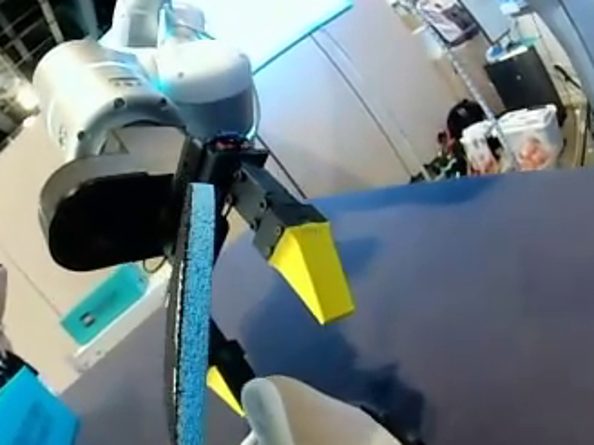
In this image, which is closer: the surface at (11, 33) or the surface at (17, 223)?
surface at (17, 223)

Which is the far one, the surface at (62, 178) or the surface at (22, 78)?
surface at (22, 78)

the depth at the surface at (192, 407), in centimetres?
7.9

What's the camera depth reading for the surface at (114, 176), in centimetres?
18.2

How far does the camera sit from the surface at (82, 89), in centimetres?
25.5

